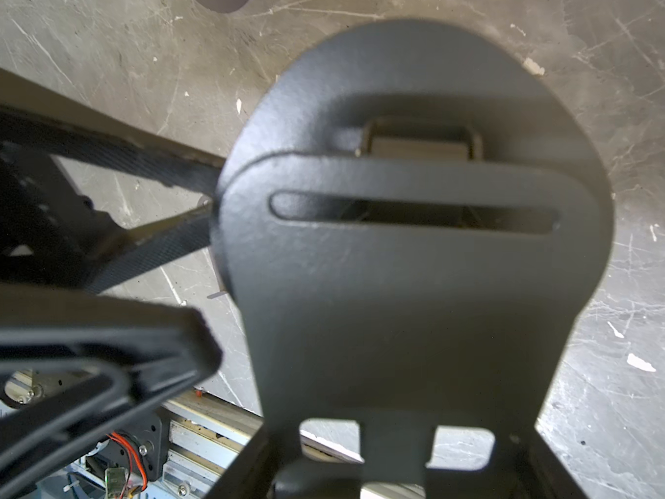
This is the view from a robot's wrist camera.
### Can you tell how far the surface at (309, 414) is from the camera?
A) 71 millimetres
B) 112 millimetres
A) 71 millimetres

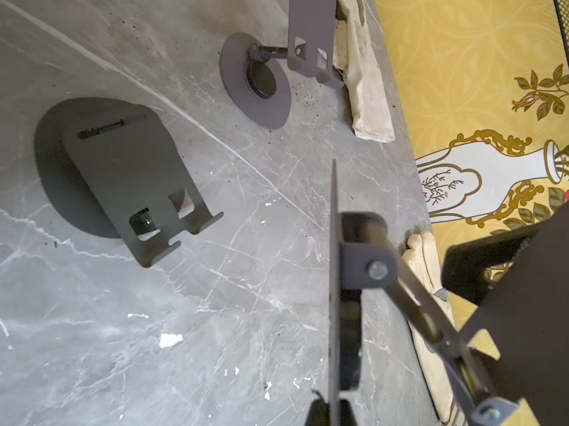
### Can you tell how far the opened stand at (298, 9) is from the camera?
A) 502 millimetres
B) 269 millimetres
B) 269 millimetres

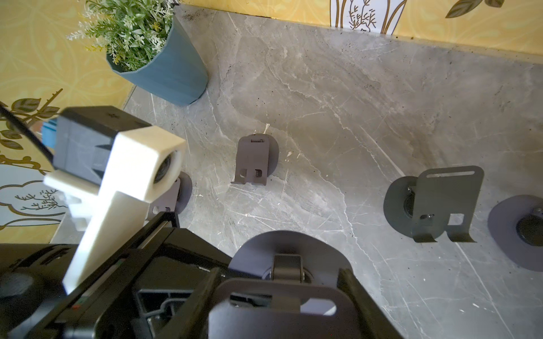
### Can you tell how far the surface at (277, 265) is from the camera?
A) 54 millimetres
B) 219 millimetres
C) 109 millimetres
C) 109 millimetres

